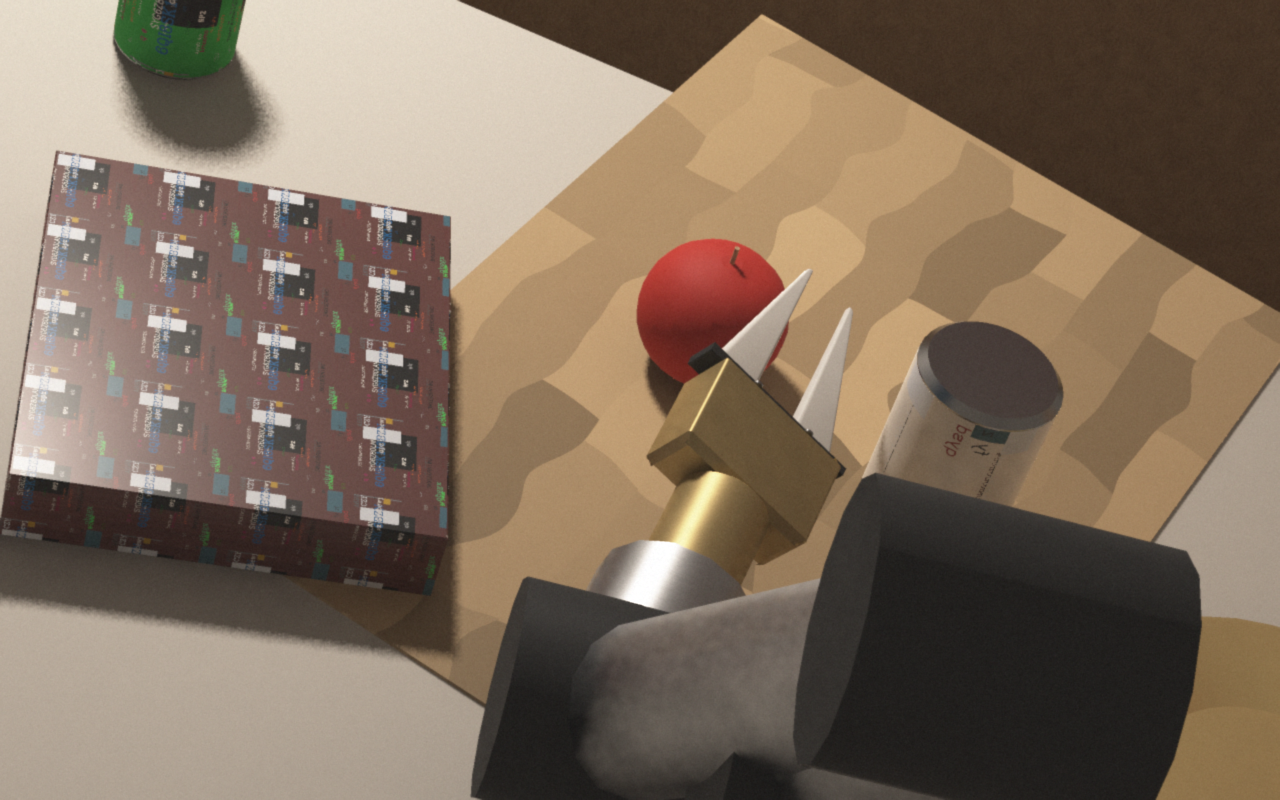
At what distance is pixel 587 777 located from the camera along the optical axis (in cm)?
130.7

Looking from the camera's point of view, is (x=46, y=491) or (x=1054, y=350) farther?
(x=1054, y=350)

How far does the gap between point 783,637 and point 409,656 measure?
0.39m

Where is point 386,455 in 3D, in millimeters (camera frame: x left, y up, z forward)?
(118, -26, 1480)

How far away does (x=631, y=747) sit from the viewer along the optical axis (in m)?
1.24

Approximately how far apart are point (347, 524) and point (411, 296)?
16.1 cm

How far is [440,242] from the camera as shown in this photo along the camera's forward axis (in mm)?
1595

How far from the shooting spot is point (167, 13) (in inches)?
65.52

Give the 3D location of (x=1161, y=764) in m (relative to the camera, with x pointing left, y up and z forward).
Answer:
(-0.162, -0.113, 0.985)

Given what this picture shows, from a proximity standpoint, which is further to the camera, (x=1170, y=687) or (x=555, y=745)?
(x=555, y=745)

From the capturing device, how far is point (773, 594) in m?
1.15

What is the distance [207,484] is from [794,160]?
47.8 cm

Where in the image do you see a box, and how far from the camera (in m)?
(236, 377), 1.491 m

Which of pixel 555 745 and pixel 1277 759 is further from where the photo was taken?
pixel 1277 759

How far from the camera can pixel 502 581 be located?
1.50m

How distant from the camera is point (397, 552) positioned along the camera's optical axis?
1.46 metres

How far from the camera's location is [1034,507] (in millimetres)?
1628

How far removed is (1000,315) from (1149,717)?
764 mm
